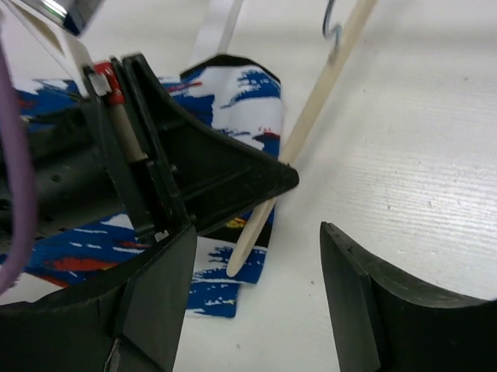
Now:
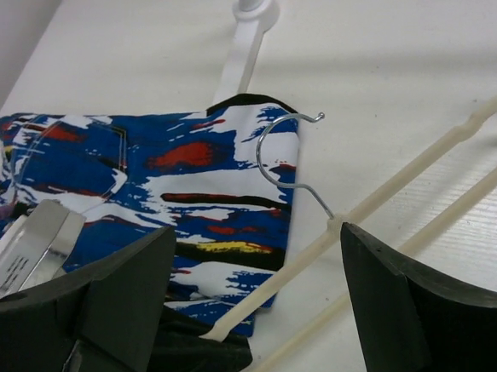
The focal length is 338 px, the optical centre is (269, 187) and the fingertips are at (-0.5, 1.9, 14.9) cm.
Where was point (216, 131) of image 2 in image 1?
[192, 95]
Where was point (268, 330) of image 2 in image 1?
[251, 313]
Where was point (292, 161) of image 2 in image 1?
[277, 129]
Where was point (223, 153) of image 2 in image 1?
[200, 120]
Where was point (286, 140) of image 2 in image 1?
[269, 105]
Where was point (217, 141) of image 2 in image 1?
[193, 107]
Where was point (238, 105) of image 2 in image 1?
[217, 66]
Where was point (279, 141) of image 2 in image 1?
[262, 107]
